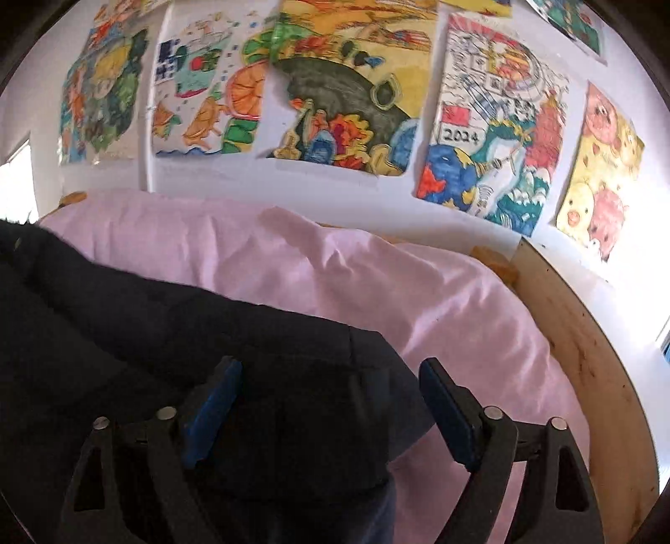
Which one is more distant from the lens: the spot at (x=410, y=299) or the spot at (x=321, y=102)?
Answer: spot at (x=321, y=102)
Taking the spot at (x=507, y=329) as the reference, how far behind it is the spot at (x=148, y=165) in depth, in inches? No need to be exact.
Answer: 8
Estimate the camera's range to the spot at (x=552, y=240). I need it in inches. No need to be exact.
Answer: 15
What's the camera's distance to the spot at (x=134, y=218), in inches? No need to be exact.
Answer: 12
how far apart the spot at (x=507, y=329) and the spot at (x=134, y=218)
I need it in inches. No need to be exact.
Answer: 20
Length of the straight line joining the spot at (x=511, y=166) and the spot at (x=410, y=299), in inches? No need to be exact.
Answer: 13
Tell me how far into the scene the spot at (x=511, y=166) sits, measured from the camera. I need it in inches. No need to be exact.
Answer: 13
